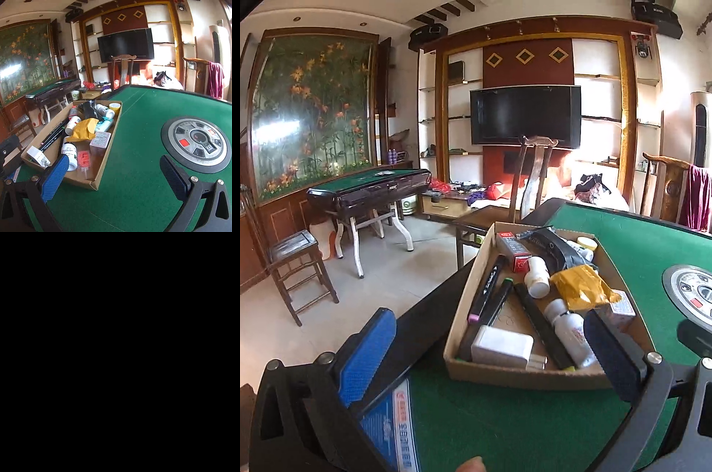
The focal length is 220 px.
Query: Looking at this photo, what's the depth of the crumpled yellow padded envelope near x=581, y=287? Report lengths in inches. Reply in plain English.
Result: Estimated at 8.7 inches.
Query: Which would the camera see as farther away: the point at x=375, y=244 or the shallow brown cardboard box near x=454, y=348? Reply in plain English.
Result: It would be the point at x=375, y=244.
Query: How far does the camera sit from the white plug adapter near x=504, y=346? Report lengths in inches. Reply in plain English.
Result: The depth is 6.4 inches.
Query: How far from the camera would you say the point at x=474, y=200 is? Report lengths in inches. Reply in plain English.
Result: Roughly 91.8 inches from the viewpoint.
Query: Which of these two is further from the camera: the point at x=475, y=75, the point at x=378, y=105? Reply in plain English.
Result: The point at x=378, y=105 is the farther one.
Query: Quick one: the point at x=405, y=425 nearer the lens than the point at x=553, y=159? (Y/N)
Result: Y
